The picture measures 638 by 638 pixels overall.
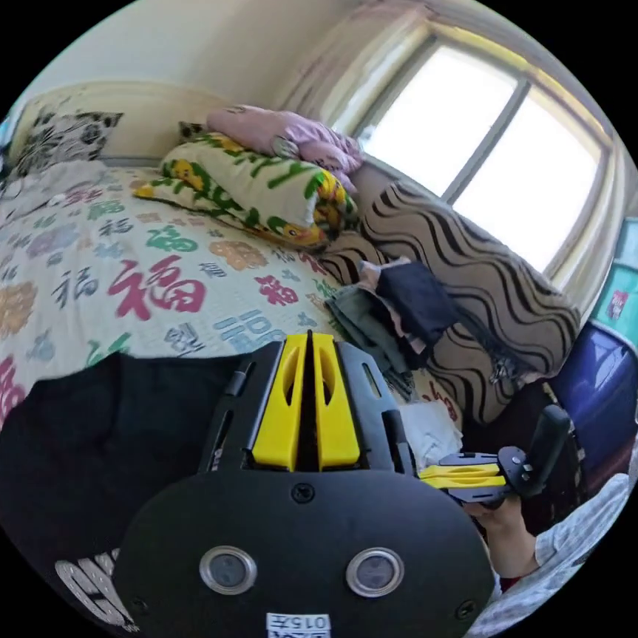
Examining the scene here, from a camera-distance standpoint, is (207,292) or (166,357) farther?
(207,292)

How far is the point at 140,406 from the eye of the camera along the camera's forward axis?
206mm

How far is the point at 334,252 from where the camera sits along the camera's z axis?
3.073 ft

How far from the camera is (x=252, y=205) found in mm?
731

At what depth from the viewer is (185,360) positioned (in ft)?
1.006

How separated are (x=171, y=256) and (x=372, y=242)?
2.586 feet

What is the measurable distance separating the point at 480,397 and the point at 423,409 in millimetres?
436

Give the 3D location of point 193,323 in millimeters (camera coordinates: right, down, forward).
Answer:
(-254, 7, 374)

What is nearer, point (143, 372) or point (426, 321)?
point (143, 372)

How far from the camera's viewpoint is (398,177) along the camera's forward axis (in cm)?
92.9

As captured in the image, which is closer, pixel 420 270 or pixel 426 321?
pixel 426 321

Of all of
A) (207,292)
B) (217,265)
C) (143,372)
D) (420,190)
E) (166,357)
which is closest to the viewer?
(143,372)

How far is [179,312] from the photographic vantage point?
37.1 centimetres

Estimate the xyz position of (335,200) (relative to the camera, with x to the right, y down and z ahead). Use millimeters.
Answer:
(77, -526, 843)

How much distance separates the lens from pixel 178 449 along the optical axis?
0.674 ft

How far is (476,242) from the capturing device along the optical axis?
672mm

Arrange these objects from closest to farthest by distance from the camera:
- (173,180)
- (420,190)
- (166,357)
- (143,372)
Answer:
(143,372) < (166,357) < (173,180) < (420,190)

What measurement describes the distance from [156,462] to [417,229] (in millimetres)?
1032

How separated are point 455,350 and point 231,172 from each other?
115.2cm

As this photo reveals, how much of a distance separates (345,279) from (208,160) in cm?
80.9

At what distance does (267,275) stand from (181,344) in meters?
0.387

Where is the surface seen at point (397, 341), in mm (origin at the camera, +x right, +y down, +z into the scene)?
(237, 67, 600)

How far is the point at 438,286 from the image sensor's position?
0.622 m
